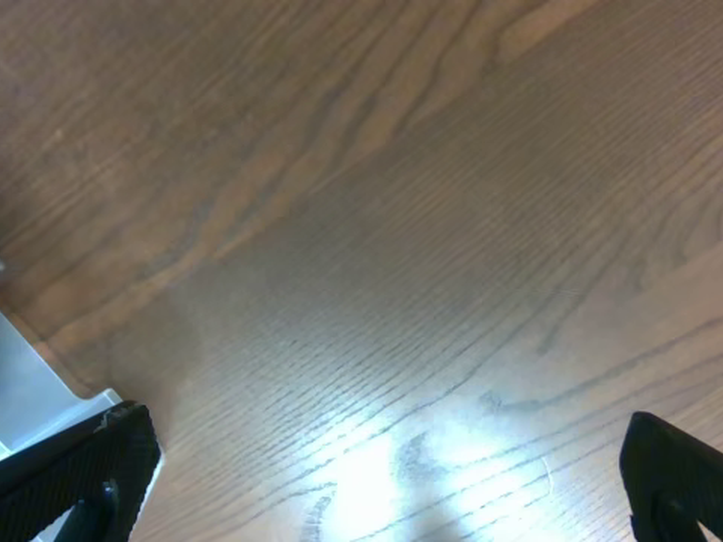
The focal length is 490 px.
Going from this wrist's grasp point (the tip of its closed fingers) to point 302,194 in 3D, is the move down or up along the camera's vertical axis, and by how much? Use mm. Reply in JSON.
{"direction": "up", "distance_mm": 83}

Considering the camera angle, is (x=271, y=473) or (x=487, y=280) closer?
(x=487, y=280)

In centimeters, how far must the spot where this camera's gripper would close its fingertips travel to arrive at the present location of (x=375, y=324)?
23.5

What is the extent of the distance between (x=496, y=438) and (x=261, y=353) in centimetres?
17.6

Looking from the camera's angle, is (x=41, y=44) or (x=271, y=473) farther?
(x=271, y=473)

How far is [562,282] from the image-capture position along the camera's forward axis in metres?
0.324

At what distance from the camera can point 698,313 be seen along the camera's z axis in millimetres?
328

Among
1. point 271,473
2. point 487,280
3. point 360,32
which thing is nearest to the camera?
point 360,32

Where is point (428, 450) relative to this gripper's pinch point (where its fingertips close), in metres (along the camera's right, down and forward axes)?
(0.044, 0.094, 0.252)

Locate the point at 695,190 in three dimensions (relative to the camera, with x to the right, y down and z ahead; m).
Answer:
(0.222, -0.054, 0.313)

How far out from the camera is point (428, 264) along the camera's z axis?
12.70 inches

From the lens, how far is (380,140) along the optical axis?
309 millimetres

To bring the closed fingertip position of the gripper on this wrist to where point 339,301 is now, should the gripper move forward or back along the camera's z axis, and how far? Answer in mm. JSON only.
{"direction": "forward", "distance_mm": 233}

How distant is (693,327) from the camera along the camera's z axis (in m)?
0.330

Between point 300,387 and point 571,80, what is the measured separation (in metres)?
0.268

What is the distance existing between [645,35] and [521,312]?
19.2 cm

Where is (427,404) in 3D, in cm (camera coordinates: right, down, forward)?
(4.6, 9.3, 34.0)

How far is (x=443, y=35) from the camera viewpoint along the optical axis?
297mm

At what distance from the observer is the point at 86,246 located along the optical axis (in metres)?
0.322

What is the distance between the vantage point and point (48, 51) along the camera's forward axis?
30.1cm

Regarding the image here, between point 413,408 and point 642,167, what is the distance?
223mm

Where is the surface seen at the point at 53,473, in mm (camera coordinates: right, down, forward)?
(-43, 29, 70)

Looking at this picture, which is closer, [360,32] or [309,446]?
[360,32]

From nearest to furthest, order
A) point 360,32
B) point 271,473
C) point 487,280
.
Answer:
point 360,32
point 487,280
point 271,473

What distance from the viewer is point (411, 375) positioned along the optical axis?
337mm

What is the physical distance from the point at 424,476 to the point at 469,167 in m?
0.220

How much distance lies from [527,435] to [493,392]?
0.141 feet
